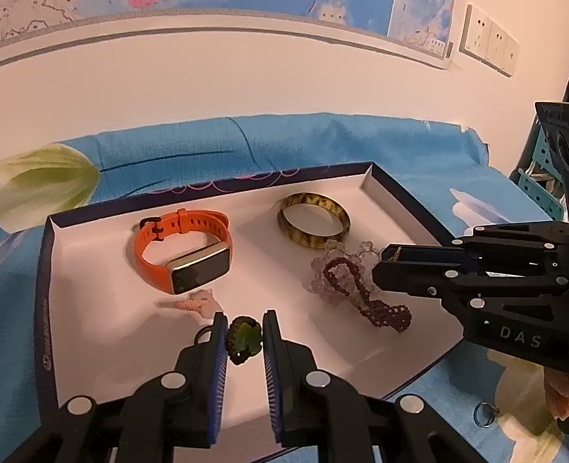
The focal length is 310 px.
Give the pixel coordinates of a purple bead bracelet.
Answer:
(365, 292)

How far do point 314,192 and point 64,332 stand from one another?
0.23 meters

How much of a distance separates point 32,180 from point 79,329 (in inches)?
6.42

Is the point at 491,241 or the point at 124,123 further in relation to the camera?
the point at 124,123

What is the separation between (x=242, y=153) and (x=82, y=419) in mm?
276

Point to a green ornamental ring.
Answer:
(243,339)

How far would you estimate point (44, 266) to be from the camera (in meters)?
0.14

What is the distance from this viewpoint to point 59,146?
215 millimetres

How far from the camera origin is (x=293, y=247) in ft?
0.76

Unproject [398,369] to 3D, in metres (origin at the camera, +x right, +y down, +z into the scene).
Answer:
(0.074, 0.084, 0.170)

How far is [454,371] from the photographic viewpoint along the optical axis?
0.570 feet

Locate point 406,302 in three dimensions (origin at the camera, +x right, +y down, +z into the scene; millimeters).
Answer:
(91, 51, 211)

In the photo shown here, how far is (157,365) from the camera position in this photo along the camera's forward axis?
0.14 metres

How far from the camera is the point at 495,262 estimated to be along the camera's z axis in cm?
15.3

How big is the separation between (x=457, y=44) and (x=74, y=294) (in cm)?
57.6

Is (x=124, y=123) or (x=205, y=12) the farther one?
(x=124, y=123)

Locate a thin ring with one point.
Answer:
[483, 412]

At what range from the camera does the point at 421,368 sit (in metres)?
0.17

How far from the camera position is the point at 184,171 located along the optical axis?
0.917 feet

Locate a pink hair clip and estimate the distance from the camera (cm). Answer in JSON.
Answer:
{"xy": [192, 304], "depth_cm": 17.6}

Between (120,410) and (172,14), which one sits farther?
(172,14)
